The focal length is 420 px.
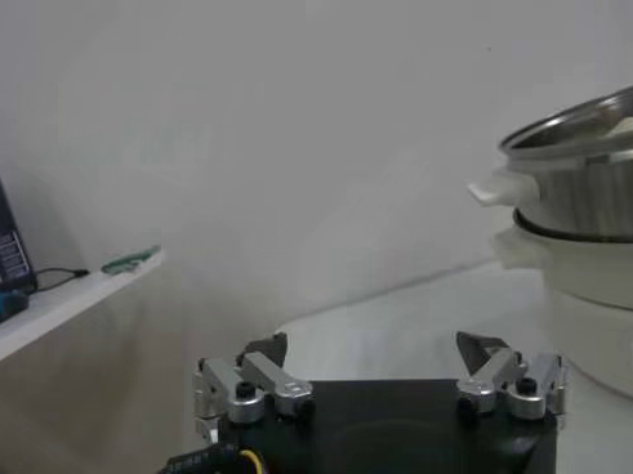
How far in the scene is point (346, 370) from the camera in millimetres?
539

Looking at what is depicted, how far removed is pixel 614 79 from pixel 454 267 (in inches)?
14.85

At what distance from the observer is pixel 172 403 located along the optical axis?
868 millimetres

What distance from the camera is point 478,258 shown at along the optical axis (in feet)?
2.319

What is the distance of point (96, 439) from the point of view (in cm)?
91.5

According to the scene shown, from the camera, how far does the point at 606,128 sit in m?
0.437

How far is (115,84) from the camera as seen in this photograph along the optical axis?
2.397 feet

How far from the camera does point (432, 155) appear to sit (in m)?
0.675

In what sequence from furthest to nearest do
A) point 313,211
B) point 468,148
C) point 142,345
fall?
1. point 142,345
2. point 313,211
3. point 468,148

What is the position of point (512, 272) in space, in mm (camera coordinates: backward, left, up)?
(-626, -301, -54)

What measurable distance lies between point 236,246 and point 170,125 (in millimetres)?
231

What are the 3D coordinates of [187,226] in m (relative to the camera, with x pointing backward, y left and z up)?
(-0.771, 0.226, 0.019)

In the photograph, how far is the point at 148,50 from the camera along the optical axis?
2.325ft

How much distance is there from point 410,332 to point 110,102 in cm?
61.7

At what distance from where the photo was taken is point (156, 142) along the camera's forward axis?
0.743 m

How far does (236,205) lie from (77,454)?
0.661m

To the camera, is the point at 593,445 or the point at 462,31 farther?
the point at 462,31

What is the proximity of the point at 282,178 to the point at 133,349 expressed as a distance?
45.5 centimetres

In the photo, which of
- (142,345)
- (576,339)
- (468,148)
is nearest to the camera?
(576,339)

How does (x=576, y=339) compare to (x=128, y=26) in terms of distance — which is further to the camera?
(x=128, y=26)

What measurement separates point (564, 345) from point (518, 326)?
0.355 ft

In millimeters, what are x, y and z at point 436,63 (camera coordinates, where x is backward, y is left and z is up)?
(-641, -186, 267)

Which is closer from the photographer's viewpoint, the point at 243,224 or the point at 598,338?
the point at 598,338
